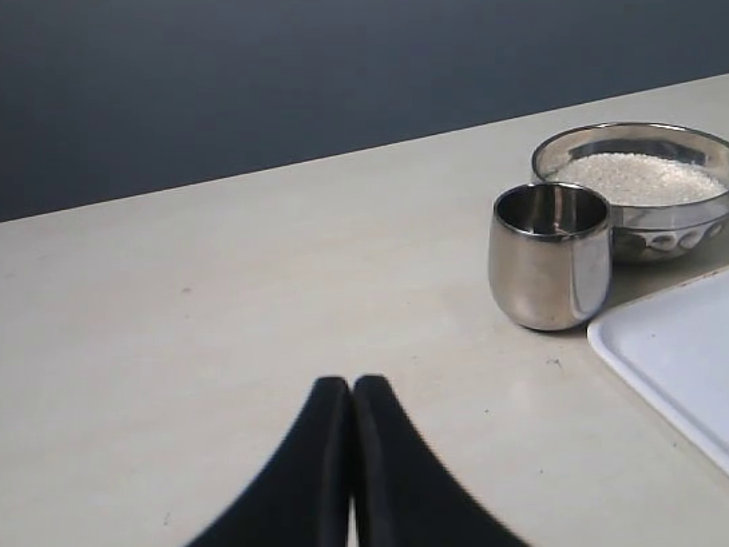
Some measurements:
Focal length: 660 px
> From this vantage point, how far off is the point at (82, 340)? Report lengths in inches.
19.3 inches.
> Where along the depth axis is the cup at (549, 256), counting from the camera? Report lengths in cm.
The depth is 40.5 centimeters.
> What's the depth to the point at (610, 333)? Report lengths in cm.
43.0 centimeters or so.
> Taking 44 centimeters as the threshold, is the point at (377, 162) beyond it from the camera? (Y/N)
Y.
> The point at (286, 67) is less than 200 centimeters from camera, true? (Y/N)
Y.
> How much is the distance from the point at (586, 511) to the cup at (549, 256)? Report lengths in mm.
Looks like 147 millimeters.
